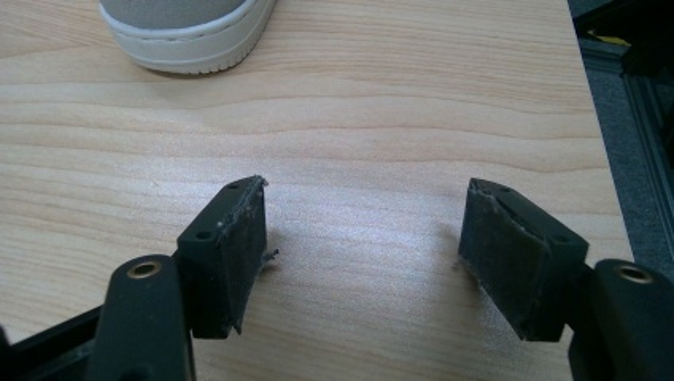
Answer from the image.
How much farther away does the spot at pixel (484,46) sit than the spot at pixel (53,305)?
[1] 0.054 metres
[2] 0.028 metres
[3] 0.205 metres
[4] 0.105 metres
[1]
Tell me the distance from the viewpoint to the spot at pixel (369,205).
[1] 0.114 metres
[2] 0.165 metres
[1]
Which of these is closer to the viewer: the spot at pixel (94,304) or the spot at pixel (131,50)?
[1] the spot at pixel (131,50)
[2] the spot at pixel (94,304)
[2]
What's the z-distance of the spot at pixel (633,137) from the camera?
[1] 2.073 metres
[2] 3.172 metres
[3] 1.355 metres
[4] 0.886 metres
[4]
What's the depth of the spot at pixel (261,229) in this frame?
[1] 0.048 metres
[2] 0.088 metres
[2]
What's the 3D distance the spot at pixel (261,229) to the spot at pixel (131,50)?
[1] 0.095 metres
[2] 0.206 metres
[1]
